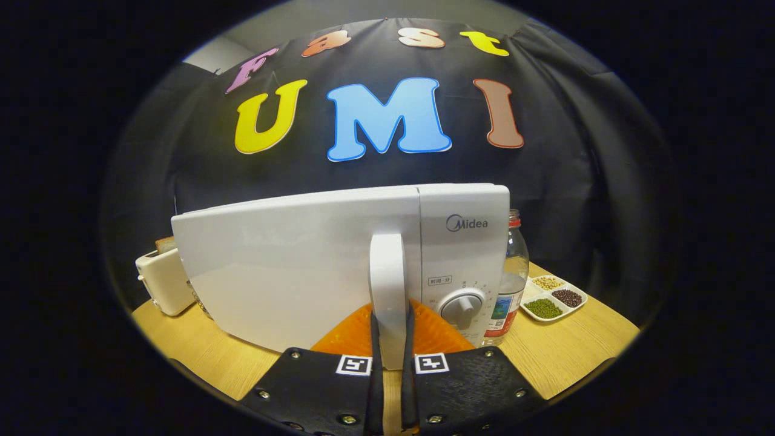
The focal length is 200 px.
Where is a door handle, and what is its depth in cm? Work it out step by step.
Position in the image: (387, 266)
Edges: (371, 302), (408, 299)
Size in the image = √((408 − 371)² + (302 − 299)²) = 37 px
Physical size ≈ 2.2 cm
Depth = focal length × physical size ÷ size in the image = 200 × 2.2 ÷ 37 = 11.9 cm
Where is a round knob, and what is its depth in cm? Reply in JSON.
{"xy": [463, 307], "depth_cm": 13.6}
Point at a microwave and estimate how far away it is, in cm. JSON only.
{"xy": [466, 254], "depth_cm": 13.9}
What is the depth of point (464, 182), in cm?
50.4
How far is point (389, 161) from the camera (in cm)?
49.1
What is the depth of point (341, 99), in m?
0.458
